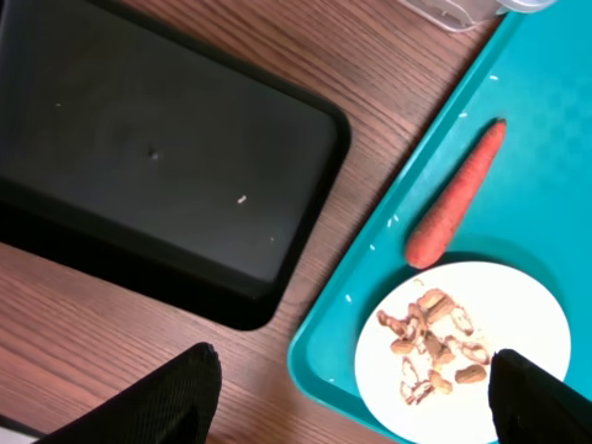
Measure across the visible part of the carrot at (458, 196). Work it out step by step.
Actual size ~ 12.6 cm
Edge pixels: (413, 265), (505, 126)
Size in the image = sqrt((505 - 413)**2 + (265 - 126)**2) = 167 px
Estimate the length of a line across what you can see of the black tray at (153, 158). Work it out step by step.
Actual size ~ 19.3 cm
Edge pixels: (81, 270), (170, 30)
Size in the image = sqrt((170 - 81)**2 + (270 - 30)**2) = 256 px
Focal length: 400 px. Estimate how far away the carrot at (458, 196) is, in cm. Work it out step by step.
Depth = focal length * actual size / size in the image = 400 * 12.6 / 167 = 30.2 cm
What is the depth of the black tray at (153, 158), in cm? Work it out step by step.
Depth = focal length * actual size / size in the image = 400 * 19.3 / 256 = 30.2 cm
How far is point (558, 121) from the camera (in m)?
0.311
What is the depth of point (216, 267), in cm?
33.4
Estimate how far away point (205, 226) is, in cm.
32.4
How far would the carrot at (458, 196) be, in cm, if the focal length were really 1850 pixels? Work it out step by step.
Depth = focal length * actual size / size in the image = 1850 * 12.6 / 167 = 139.6 cm
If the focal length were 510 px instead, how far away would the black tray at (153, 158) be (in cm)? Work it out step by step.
Depth = focal length * actual size / size in the image = 510 * 19.3 / 256 = 38.4 cm
